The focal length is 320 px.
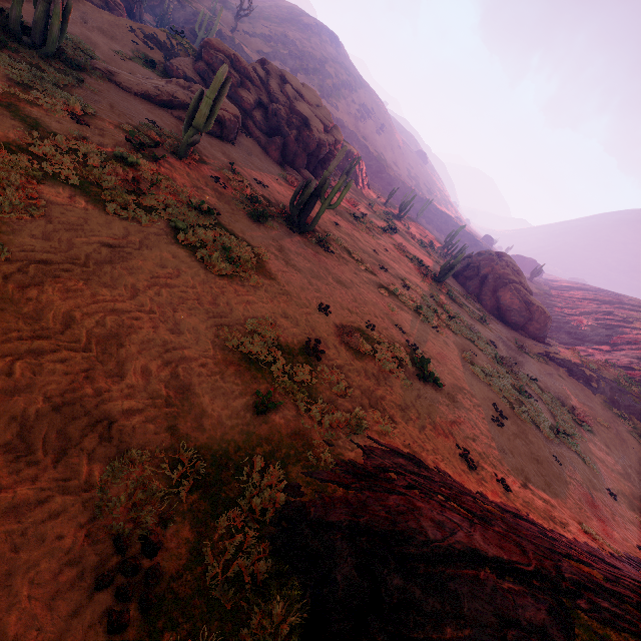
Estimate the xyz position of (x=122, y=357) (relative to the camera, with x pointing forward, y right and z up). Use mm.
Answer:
(4895, -3021, -558)

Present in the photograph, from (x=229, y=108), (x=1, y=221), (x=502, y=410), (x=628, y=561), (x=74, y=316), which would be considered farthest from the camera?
(x=229, y=108)

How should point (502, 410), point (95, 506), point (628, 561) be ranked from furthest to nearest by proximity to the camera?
point (502, 410) → point (628, 561) → point (95, 506)

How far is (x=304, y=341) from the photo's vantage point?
822 cm

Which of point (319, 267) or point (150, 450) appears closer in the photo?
point (150, 450)

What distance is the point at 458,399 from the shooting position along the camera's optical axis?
37.3 ft

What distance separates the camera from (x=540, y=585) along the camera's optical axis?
3629 mm

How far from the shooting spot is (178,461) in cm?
427

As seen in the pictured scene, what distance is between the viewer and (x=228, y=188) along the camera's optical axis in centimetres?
1313

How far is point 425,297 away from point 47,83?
1863 cm

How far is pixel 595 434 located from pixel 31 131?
29.0 metres

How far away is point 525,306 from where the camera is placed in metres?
29.6

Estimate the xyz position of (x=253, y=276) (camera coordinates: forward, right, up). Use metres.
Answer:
(8.92, -1.85, 1.21)

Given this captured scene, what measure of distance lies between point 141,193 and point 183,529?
8404 millimetres

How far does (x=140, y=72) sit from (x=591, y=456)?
3119 centimetres

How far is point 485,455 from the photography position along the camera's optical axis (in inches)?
375

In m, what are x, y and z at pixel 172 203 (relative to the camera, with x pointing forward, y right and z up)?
(9.12, -4.21, 3.32)

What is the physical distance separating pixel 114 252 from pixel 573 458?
18.7 metres

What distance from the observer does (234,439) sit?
5.01m

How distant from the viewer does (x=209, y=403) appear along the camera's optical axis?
17.1 feet

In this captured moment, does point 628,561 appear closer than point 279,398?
No

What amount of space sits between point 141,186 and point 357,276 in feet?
29.8

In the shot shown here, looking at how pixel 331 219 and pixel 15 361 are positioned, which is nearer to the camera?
pixel 15 361
